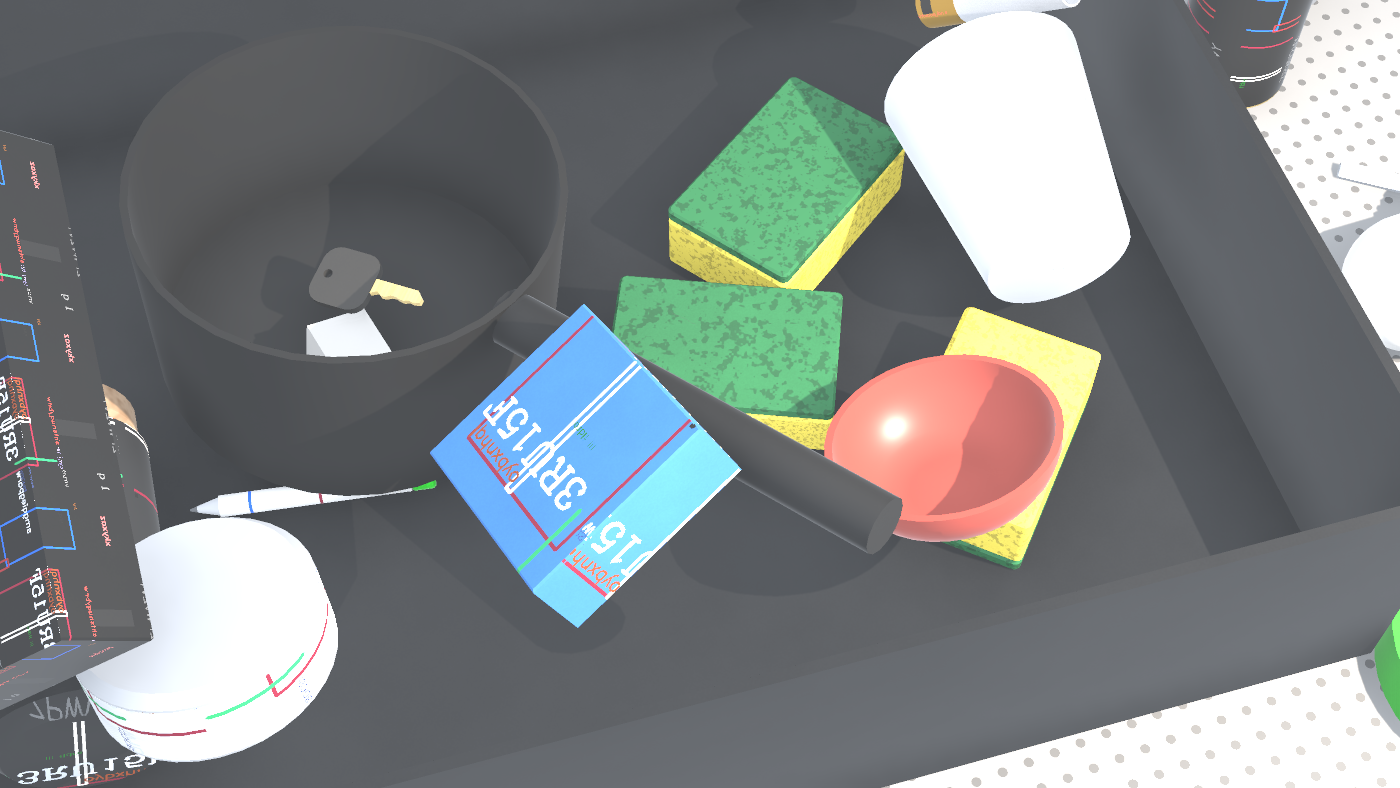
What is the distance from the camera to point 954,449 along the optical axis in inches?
29.56

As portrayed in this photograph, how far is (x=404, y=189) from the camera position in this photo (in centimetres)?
86.3

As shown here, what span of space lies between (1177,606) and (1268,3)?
12.45 inches

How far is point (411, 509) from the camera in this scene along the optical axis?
0.786 metres

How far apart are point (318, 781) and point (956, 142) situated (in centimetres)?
35.2

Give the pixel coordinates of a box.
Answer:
[582, 466]

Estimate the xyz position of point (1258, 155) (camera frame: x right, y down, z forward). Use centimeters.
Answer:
(21.3, -9.1, 73.7)

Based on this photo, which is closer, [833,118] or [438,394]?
[438,394]

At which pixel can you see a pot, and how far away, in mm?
(436, 226), 852 mm

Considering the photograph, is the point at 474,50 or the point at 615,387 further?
the point at 474,50

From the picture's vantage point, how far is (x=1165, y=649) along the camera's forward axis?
0.687 meters

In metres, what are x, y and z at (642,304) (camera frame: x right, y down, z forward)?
(-0.024, -0.037, 0.804)

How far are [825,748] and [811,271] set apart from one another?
0.233 m

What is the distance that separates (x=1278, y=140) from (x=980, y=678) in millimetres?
361

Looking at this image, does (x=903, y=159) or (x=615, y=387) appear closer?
(x=615, y=387)

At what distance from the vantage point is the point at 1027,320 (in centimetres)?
83.6

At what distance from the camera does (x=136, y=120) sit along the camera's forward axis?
0.888m

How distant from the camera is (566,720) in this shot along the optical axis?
73.5 cm

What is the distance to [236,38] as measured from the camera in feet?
2.833
